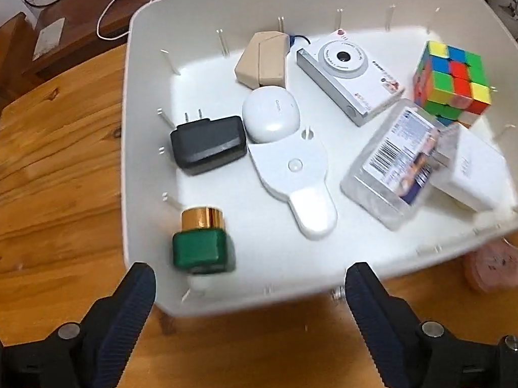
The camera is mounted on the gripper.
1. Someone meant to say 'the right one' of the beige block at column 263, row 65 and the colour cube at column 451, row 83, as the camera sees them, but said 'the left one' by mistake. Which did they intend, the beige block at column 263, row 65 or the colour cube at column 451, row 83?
the colour cube
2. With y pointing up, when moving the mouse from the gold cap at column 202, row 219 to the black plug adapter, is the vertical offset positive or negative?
positive
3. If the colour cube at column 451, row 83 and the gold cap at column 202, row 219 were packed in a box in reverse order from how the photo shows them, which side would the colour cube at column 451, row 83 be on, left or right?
left
